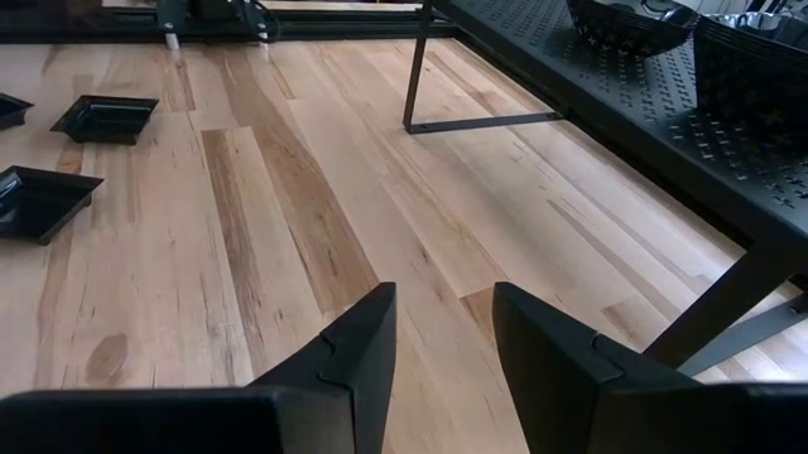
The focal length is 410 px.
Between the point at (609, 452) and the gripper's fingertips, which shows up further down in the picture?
the point at (609, 452)

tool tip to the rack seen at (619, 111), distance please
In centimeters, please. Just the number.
14.5

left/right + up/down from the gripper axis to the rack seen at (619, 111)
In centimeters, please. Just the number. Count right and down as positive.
[8.7, -4.1]

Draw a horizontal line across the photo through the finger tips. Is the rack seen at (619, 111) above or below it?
above

